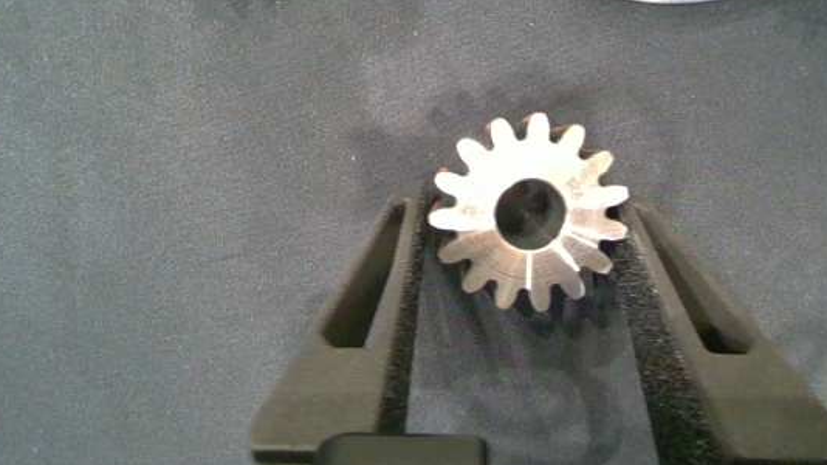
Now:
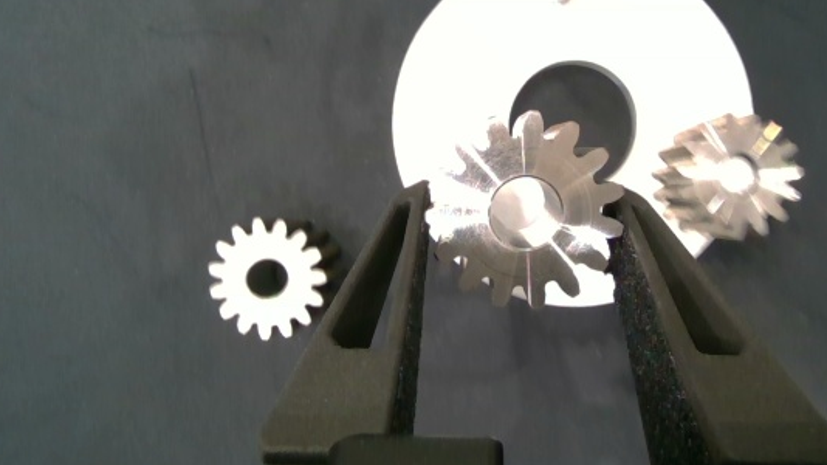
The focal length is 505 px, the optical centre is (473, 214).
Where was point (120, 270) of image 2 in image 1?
out of view
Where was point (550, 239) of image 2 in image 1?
moved
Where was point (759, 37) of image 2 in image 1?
out of view
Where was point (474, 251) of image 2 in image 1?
moved
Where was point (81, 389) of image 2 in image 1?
out of view
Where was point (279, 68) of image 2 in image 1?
out of view
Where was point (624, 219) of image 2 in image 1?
on the gripper
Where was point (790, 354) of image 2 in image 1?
out of view
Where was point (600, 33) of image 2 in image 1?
out of view
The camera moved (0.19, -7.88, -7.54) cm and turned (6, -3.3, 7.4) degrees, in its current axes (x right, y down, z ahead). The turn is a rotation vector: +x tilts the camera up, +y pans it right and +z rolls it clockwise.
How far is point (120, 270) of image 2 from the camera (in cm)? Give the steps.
In image 1: out of view, so can't triangulate
Estimated depth ≈ 20.1 cm
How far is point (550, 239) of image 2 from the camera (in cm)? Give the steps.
In image 1: it moved, so can't triangulate
Estimated depth ≈ 10.7 cm
